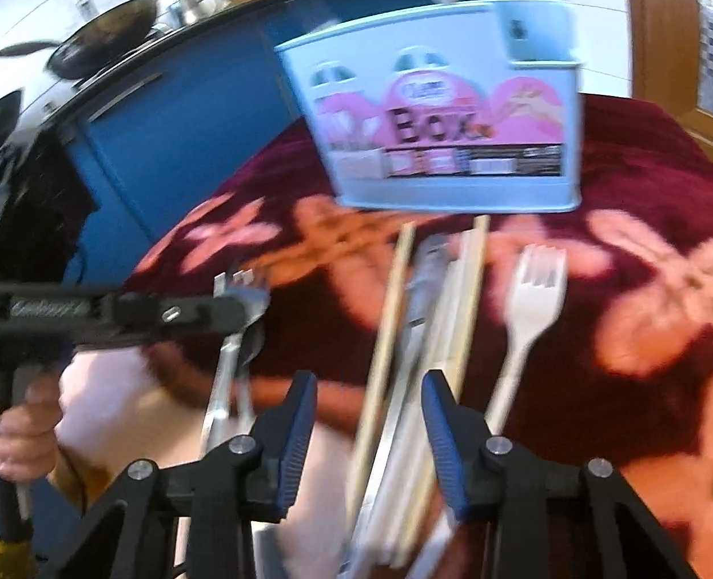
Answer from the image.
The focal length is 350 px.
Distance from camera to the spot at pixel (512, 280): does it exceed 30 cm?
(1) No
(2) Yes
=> 1
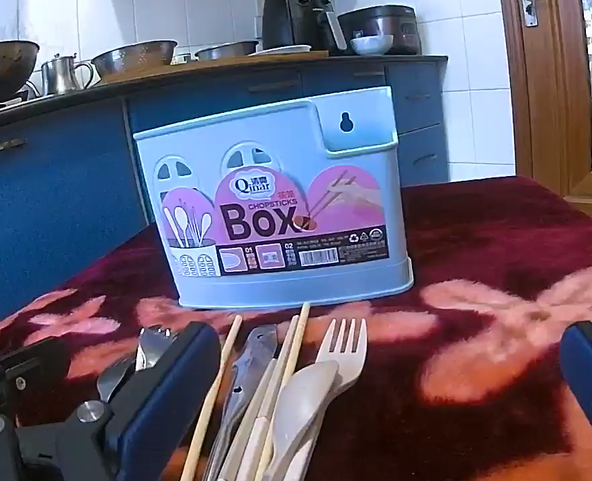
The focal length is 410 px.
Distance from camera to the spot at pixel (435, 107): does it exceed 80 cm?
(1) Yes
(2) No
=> 1
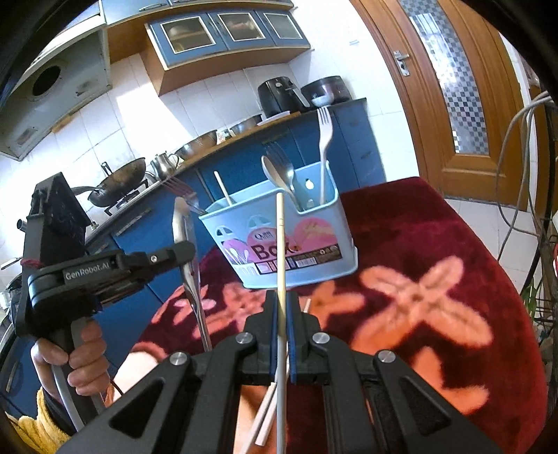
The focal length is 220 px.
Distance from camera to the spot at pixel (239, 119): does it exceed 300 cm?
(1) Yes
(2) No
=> 2
